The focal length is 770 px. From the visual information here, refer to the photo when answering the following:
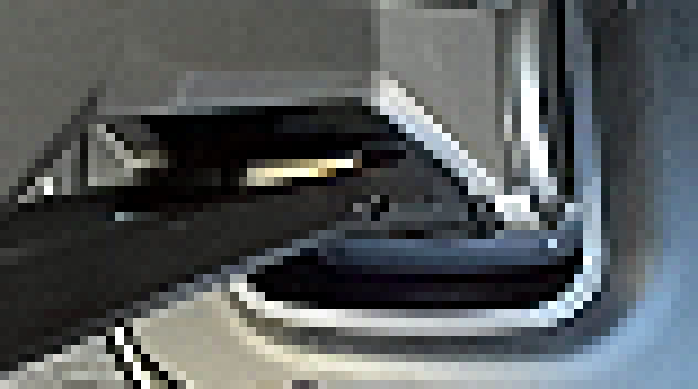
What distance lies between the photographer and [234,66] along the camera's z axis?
183mm

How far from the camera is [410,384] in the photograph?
16.77 inches

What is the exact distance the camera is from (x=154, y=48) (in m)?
0.158

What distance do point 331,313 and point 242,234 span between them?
237 mm

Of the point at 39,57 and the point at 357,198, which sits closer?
the point at 39,57

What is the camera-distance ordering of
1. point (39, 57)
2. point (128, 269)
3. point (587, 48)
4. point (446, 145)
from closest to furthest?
point (39, 57) → point (128, 269) → point (446, 145) → point (587, 48)

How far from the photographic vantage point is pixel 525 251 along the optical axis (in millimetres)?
434

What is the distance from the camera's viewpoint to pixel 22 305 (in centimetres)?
14.4

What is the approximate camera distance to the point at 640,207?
37.0 cm

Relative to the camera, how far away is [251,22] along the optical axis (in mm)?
187

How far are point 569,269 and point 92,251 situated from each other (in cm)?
30.0

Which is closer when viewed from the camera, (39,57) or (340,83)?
(39,57)

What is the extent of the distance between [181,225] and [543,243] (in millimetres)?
287

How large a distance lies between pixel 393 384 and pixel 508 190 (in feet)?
0.533

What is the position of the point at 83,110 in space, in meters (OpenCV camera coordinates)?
(-0.046, -0.015, 0.142)

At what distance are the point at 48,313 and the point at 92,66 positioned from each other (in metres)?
0.045

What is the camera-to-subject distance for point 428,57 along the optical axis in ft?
0.868

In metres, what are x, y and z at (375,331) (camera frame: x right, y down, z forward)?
(0.015, 0.072, 0.418)

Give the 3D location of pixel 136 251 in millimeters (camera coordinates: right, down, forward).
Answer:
(-43, 12, 168)

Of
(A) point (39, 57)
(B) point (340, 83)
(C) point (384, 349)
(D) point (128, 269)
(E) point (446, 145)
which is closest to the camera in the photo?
(A) point (39, 57)

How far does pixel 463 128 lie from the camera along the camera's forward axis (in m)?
0.281

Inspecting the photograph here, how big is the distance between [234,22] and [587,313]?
0.881ft

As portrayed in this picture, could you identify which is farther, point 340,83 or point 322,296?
point 322,296
